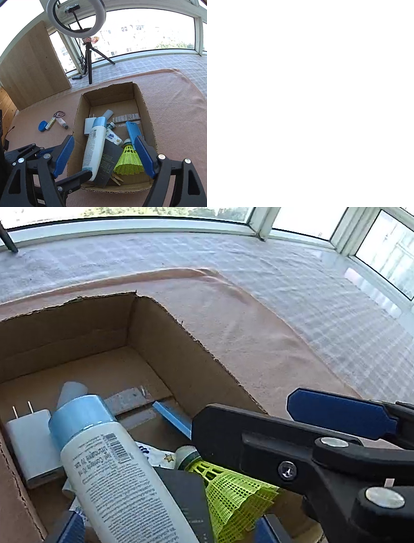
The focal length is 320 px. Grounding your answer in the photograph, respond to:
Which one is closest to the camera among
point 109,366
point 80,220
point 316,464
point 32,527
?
point 316,464

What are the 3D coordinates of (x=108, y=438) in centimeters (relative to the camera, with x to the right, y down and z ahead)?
(-5.9, 3.7, 17.9)

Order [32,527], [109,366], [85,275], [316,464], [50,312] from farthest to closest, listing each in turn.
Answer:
1. [85,275]
2. [109,366]
3. [50,312]
4. [32,527]
5. [316,464]

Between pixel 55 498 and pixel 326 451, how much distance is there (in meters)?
0.192

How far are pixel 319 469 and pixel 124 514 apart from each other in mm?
113

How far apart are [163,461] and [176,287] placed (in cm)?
32.4

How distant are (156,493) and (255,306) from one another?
404 millimetres

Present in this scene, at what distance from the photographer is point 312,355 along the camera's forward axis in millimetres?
463

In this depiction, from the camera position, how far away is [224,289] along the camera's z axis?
1.684 ft

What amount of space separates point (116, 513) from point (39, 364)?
0.586 ft

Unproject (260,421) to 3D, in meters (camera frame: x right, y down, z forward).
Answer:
(0.016, 0.013, 0.089)

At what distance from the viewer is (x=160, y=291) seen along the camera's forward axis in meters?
0.444

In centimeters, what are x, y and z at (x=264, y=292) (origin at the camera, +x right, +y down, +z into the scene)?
(11.1, -15.9, 58.4)

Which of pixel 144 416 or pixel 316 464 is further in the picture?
pixel 144 416

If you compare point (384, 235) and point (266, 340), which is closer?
point (266, 340)

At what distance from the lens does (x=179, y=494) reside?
191mm

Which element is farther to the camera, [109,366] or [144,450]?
[109,366]

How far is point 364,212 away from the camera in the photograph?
124.3cm

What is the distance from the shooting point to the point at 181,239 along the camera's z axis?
26.17 inches

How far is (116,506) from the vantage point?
5.79 inches

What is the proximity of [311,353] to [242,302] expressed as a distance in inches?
5.27

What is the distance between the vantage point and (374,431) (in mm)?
139

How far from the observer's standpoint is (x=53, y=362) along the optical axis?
0.889 feet
